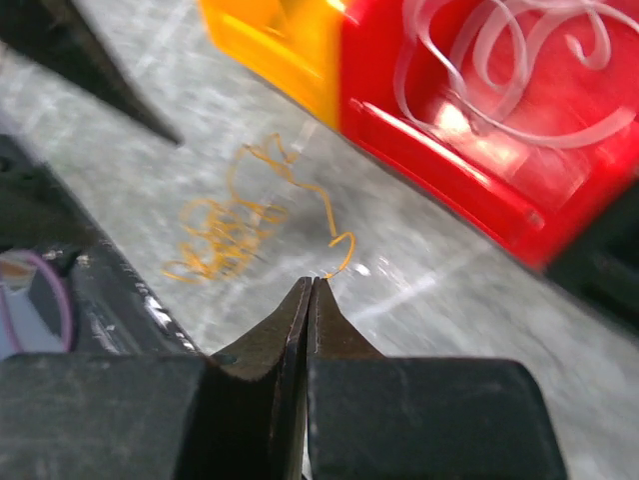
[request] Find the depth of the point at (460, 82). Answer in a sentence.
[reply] The point at (460, 82) sits 209 mm from the camera.
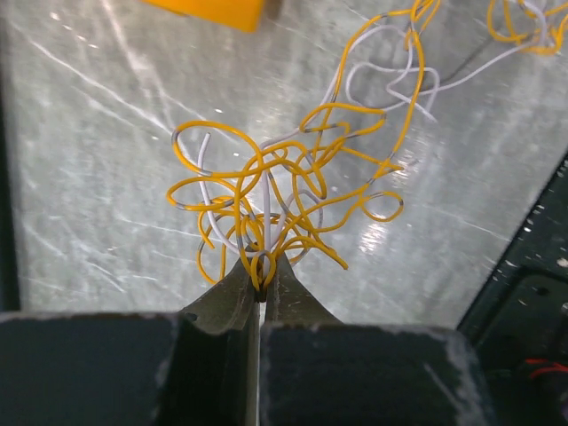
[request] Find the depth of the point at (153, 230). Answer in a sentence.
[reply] The point at (153, 230) sits 262 mm from the camera.
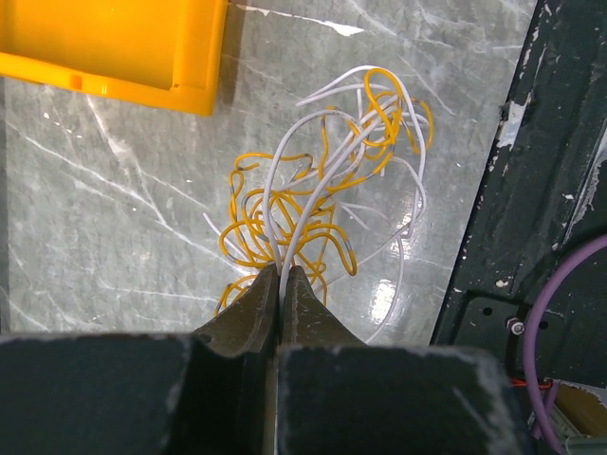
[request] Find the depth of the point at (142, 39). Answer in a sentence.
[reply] The point at (142, 39) sits 258 mm from the camera.
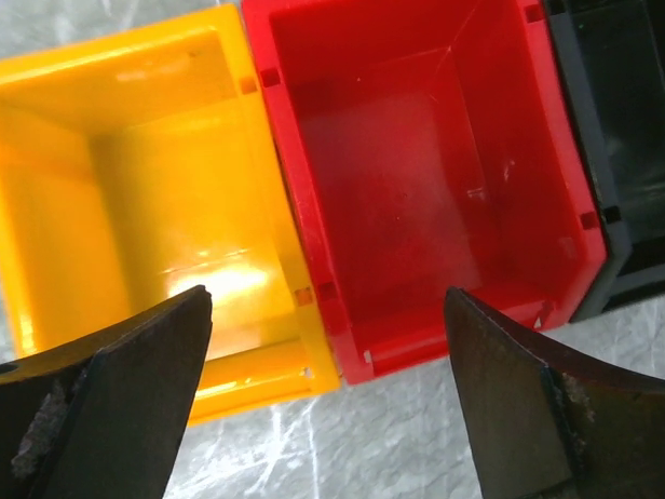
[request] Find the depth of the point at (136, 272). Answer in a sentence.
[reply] The point at (136, 272) sits 248 mm from the camera.
